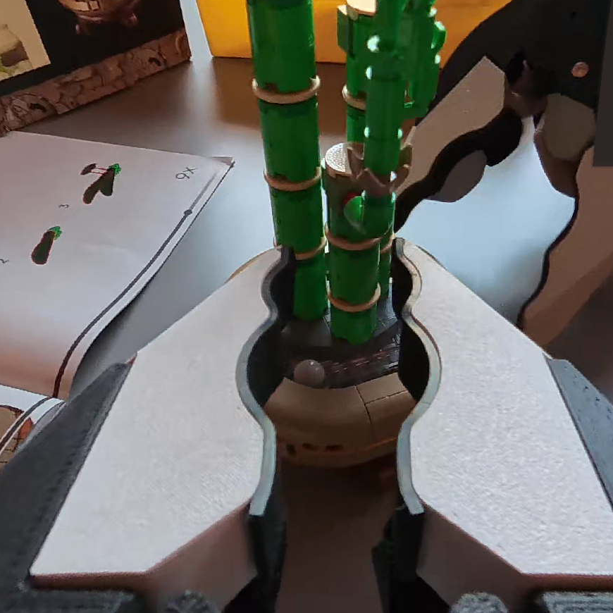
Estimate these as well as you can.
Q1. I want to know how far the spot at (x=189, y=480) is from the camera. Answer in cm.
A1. 7.6

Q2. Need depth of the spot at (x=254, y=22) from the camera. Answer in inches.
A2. 4.2

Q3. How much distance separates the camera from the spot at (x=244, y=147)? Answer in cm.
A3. 38.9

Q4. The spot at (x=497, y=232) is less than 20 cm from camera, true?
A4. no

